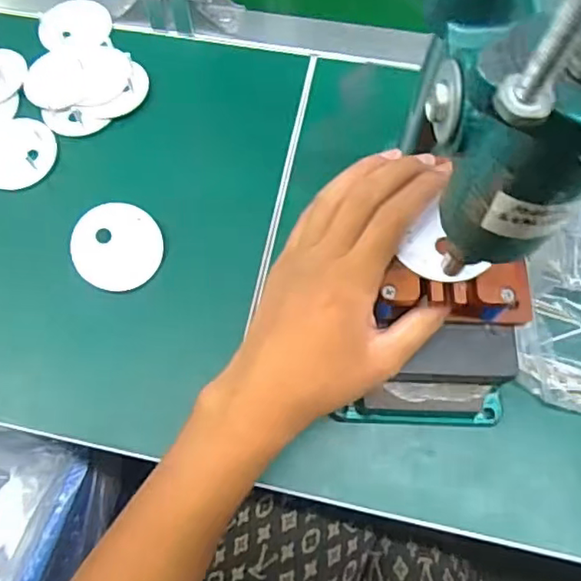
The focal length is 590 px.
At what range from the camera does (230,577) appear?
1.552ft

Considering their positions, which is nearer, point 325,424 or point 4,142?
point 325,424

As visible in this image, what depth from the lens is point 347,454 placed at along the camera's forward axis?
0.389 metres

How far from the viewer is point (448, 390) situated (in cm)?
37.3

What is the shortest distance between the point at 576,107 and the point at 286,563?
1.369ft

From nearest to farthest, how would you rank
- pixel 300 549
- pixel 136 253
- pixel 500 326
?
pixel 500 326, pixel 136 253, pixel 300 549

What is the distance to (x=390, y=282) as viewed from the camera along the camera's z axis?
12.33 inches

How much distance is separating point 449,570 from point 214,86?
0.454 m

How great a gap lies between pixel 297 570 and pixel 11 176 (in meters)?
0.377

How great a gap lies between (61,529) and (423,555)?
0.313m

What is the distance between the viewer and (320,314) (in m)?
0.300

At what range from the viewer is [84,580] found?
33.0cm

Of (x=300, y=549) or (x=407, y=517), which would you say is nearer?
(x=407, y=517)

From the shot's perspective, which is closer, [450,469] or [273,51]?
[450,469]

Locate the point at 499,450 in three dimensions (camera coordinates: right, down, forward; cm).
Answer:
(13.1, 10.0, 38.4)

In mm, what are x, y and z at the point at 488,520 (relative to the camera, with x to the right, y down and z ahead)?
(118, 137, 369)

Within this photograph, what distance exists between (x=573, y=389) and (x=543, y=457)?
4.7cm

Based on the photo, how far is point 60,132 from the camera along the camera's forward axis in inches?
18.05

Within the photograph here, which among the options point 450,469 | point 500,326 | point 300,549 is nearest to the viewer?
point 500,326

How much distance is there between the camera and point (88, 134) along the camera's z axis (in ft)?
1.523

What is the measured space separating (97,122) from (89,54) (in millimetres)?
55

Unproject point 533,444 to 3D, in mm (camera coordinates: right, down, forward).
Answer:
(152, 96, 385)

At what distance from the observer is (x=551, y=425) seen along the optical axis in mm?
388
